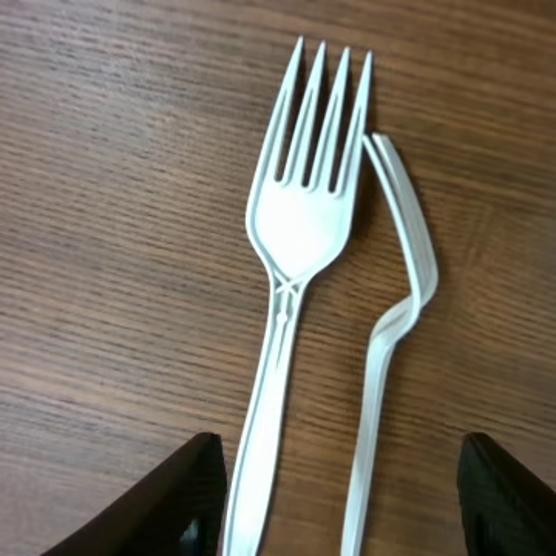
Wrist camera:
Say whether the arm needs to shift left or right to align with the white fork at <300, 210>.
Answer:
left
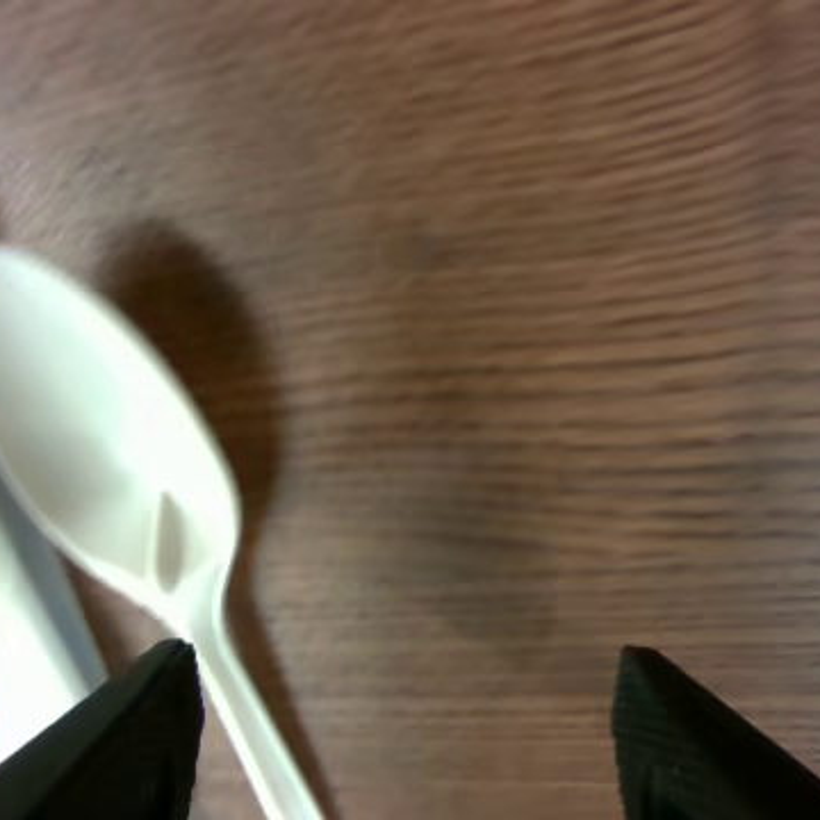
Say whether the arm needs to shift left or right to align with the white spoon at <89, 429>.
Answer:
left
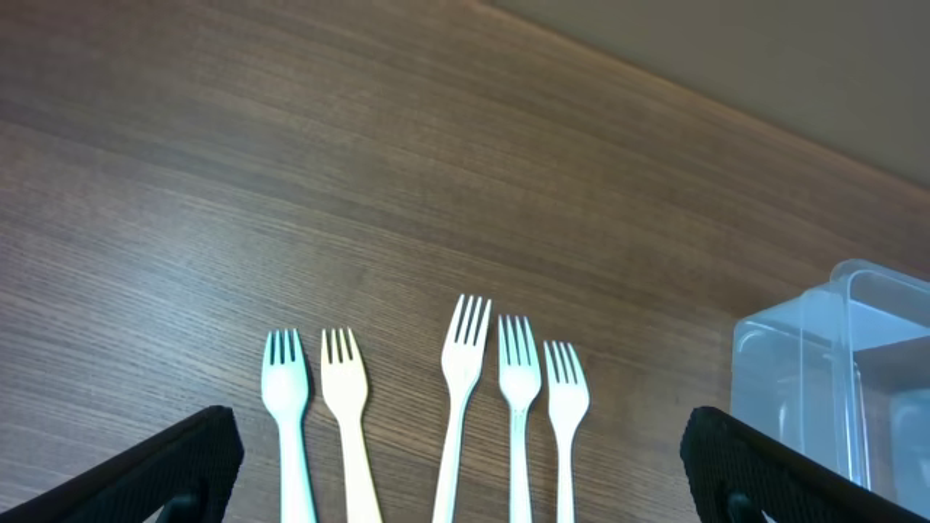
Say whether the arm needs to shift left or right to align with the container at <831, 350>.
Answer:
right
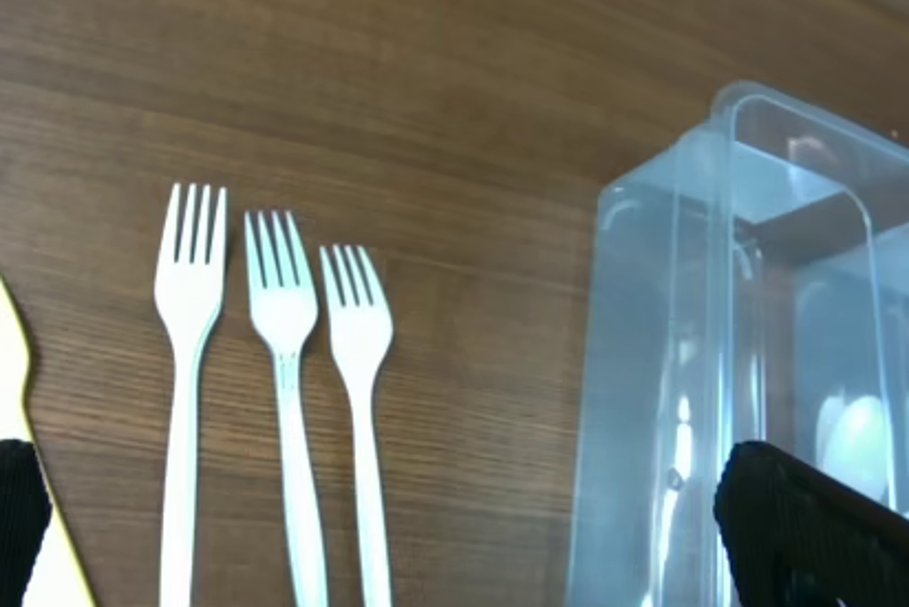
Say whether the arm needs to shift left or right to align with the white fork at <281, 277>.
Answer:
left
